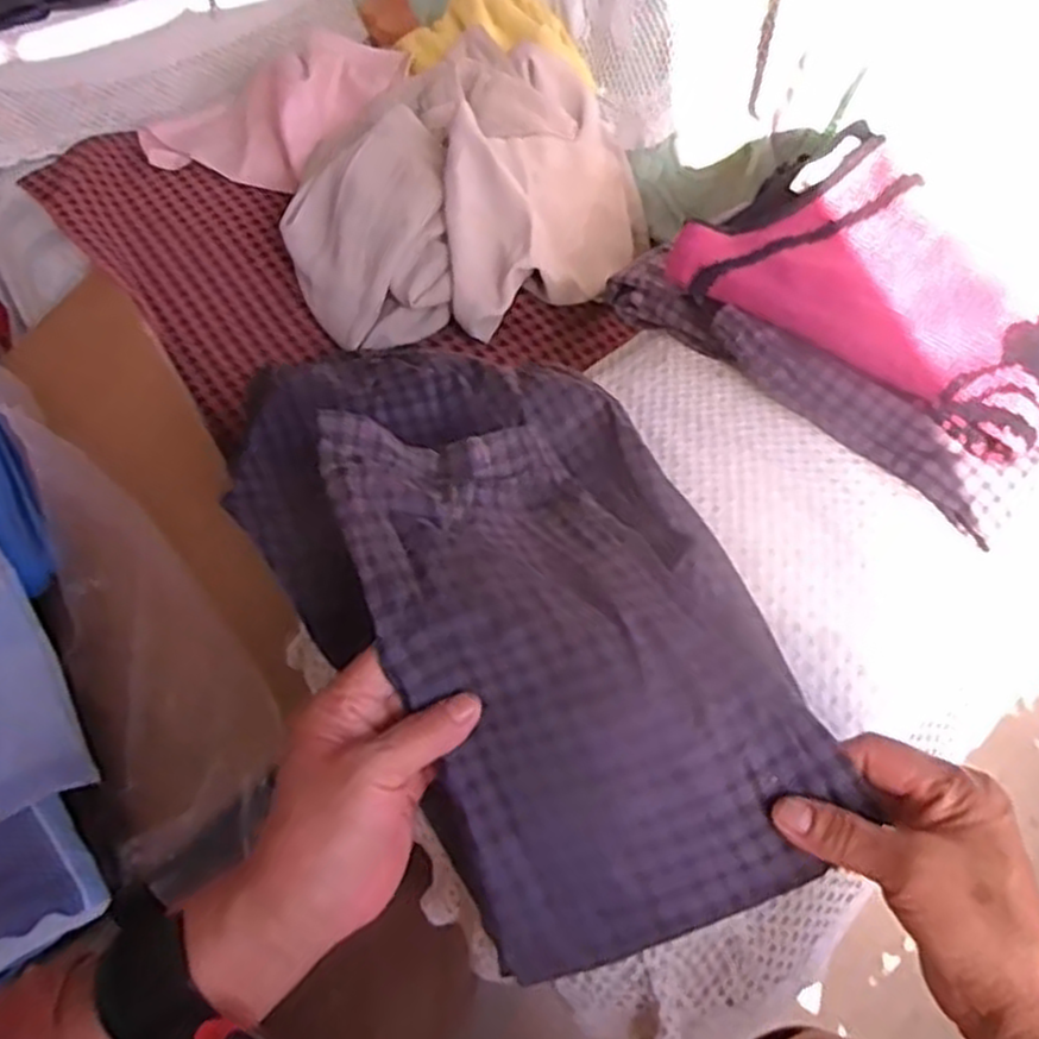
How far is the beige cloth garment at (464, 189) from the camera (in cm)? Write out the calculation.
Edges: (299, 286), (607, 126)
True span: about 31.6 cm
Span in the image = sqrt((607 - 299)^2 + (286 - 126)^2) = 347 px
Focal length: about 900 px
Depth = focal length * true span / span in the image = 900 * 31.6 / 347 = 82.0 cm
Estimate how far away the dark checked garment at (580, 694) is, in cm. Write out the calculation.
Edges: (362, 354), (702, 929)
True span: about 34.1 cm
Span in the image = sqrt((702 - 362)^2 + (929 - 354)^2) = 668 px
Depth = focal length * true span / span in the image = 900 * 34.1 / 668 = 45.9 cm
